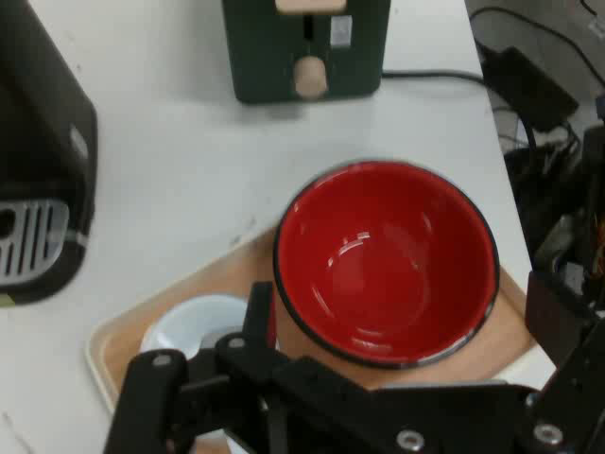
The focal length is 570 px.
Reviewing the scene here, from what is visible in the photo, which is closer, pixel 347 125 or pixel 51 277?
pixel 51 277

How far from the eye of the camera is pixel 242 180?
49.6 cm

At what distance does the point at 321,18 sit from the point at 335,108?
0.107 metres

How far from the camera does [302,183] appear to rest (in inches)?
19.50

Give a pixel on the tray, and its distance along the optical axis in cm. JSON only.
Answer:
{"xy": [117, 340], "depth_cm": 43.3}

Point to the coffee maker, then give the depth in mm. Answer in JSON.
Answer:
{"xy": [43, 170], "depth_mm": 444}

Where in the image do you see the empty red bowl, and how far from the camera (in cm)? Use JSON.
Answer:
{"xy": [385, 260], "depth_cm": 45.1}

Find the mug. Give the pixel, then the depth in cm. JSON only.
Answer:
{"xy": [193, 326], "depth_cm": 41.3}

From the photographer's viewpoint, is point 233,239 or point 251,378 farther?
point 233,239

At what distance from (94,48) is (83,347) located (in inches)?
11.69

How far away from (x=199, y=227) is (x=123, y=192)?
0.246 ft

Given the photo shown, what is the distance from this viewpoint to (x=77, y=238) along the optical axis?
45.2 cm

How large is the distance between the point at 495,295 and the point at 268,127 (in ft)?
0.819

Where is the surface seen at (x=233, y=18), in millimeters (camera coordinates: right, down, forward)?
(-52, -156, 431)

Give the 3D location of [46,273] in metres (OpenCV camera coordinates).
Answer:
(-0.194, 0.036, 0.436)

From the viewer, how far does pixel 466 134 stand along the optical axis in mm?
519

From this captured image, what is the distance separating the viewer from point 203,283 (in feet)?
1.480

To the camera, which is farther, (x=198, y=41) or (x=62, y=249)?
(x=198, y=41)

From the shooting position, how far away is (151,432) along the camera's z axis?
10.3 cm

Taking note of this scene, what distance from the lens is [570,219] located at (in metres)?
0.840

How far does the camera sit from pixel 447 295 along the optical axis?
0.424 metres
